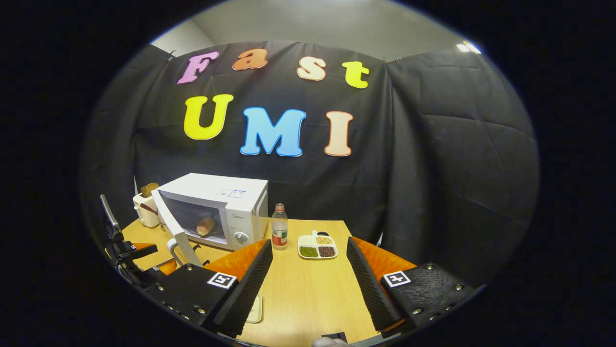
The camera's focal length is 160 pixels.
Q: State how much farther from the camera the compartment tray at pixel (317,246) is than the microwave at pixel (231,199). Measure in cm. Return JSON.
A: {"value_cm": 13.4}
Q: How far would I have to move to get from the bottle at pixel (279,233) to the surface at (302,197) in a straight line, in cm? Return JSON.
A: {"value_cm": 40.2}
Q: How far is the surface at (317,138) from where the picture was taken, in cm? Return JSON.
A: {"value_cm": 84.9}
Q: If I'm looking through this camera, how far away is the surface at (302,197), in cm? Return JSON.
A: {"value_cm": 90.2}
